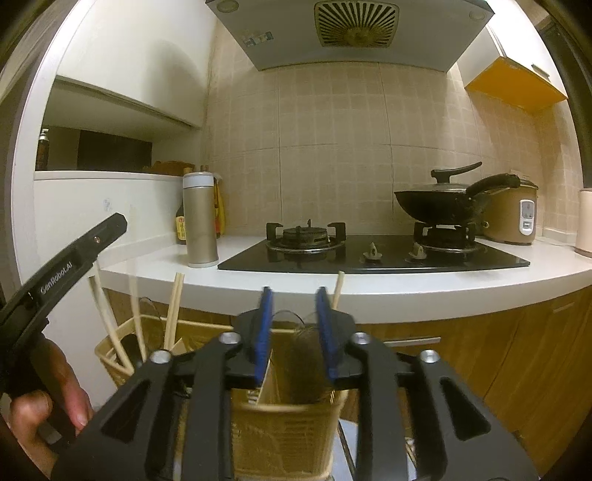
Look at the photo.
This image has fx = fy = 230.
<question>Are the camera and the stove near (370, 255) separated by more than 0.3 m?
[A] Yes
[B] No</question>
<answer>[A]</answer>
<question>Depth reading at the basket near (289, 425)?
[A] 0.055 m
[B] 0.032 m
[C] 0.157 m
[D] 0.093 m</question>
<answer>[D]</answer>
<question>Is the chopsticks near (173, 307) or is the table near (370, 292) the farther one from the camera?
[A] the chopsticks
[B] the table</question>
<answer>[B]</answer>
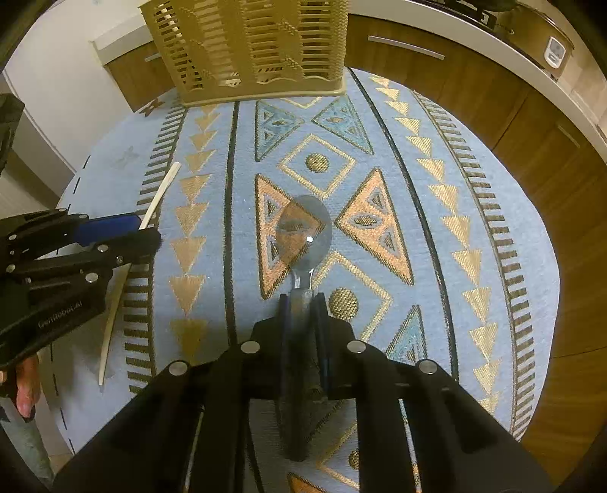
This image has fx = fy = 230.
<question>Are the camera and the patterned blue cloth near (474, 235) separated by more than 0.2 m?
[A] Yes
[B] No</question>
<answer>[B]</answer>
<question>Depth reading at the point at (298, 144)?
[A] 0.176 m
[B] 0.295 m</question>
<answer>[A]</answer>
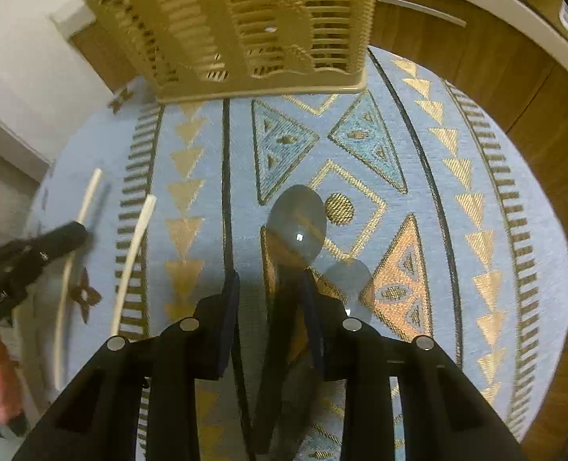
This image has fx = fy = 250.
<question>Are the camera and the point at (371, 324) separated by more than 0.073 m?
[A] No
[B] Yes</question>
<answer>[B]</answer>
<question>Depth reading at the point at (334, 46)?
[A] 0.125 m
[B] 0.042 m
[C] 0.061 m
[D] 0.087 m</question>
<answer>[A]</answer>
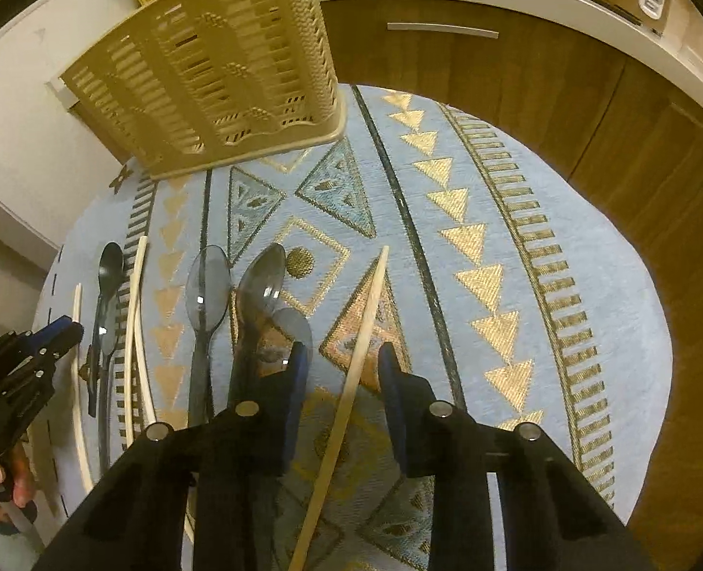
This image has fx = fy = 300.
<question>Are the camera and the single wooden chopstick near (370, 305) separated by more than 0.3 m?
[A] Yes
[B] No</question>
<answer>[B]</answer>
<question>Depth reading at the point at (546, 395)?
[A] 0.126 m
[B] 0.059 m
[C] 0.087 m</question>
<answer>[A]</answer>
